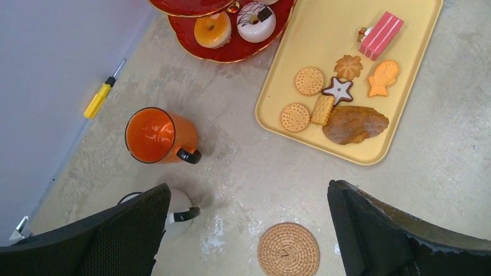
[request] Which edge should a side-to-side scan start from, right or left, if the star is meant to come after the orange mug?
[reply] Left
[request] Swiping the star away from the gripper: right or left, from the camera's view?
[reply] Right
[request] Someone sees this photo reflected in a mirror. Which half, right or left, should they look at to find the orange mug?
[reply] Right
